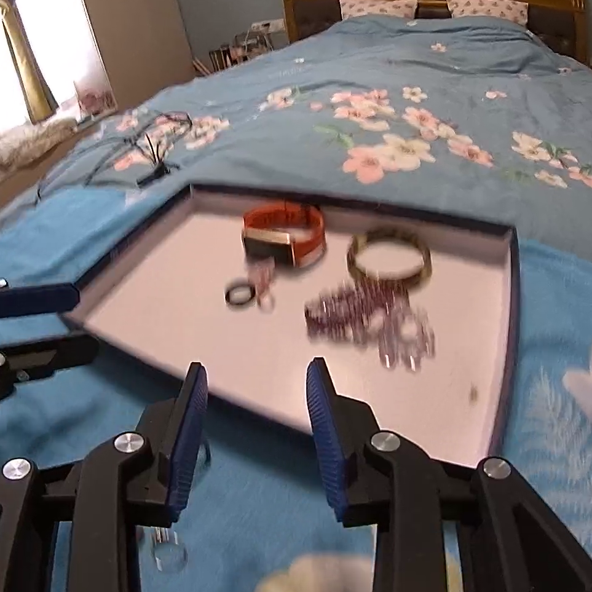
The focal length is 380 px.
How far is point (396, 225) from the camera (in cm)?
27.3
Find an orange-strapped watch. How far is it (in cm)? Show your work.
Location: (264, 238)
Opposite edges: (242, 234), (324, 234)
Apparent size = 324 - 242 = 82 px
Physical size ≈ 6.2 cm
Depth = focal length × physical size / apparent size = 380 × 6.2 / 82 = 28.7 cm
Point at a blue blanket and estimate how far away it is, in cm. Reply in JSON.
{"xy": [281, 582], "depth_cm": 12.7}
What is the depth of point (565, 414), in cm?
14.4
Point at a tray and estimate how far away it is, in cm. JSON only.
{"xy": [155, 294], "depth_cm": 29.3}
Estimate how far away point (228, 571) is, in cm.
13.4
